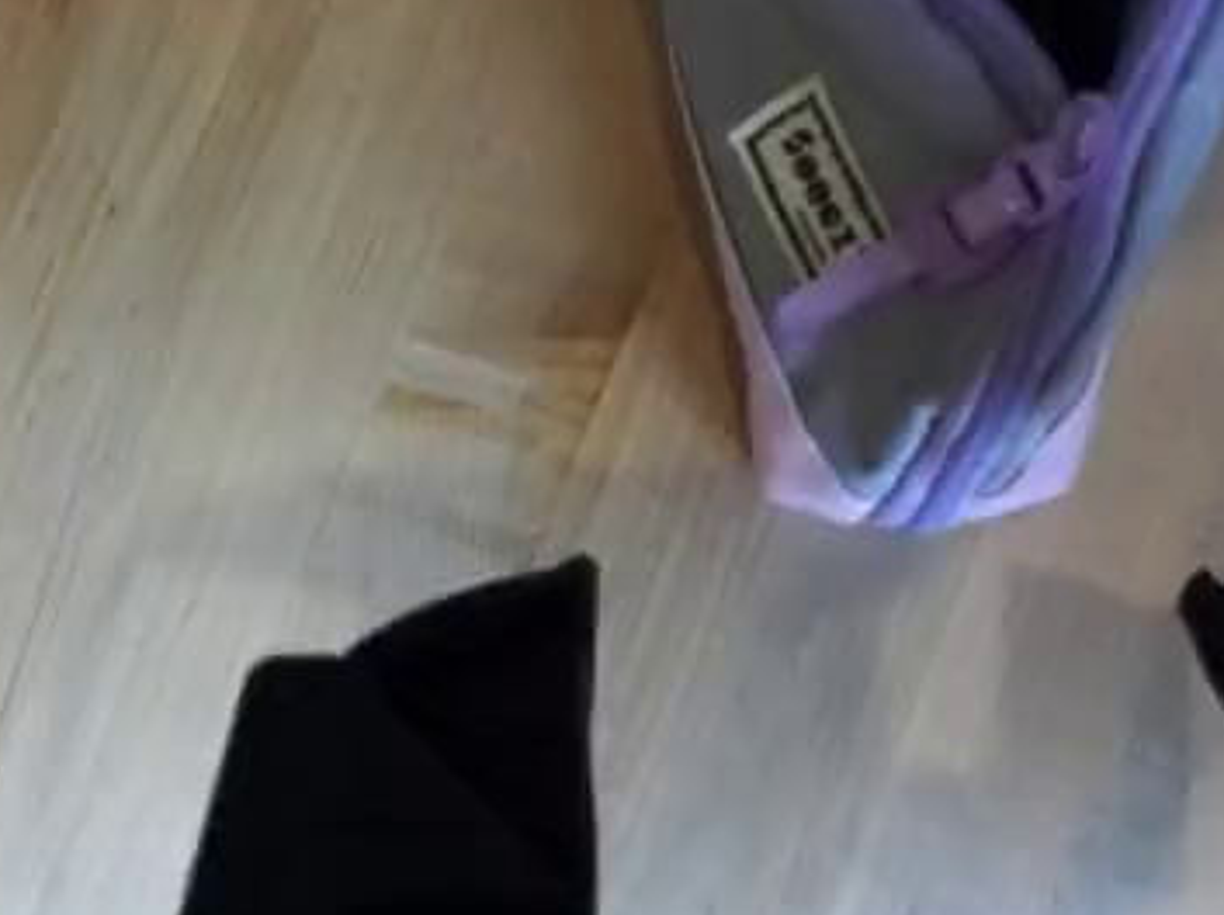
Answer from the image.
- The small sewn label, length end to end?
[a] 33 mm
[b] 46 mm
- a
- Let's figure out how wide the small sewn label is. No need to be exact.
- 19 mm
- Could you estimate how far the small sewn label is from the camera?
[a] 483 mm
[b] 241 mm
- b
